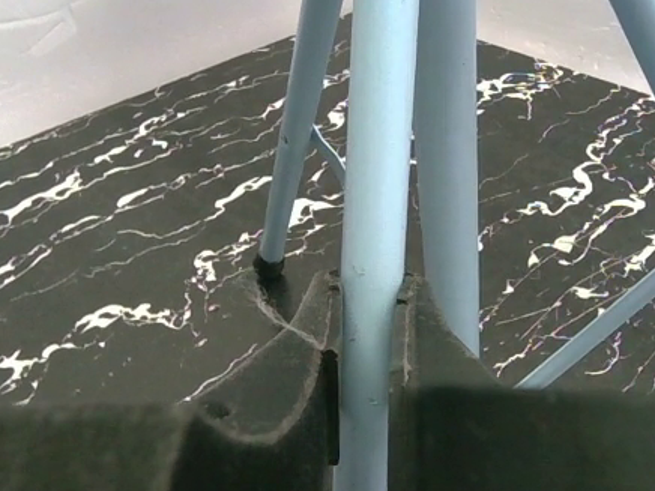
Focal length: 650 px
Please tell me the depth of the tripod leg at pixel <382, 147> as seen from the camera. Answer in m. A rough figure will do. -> 0.13 m
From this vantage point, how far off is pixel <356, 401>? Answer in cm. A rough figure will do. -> 11 cm
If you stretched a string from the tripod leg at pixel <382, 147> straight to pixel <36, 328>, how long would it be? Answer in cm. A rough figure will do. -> 34 cm
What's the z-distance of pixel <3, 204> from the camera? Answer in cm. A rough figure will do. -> 51 cm
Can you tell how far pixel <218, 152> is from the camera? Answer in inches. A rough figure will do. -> 22 in
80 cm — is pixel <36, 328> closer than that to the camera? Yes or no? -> yes
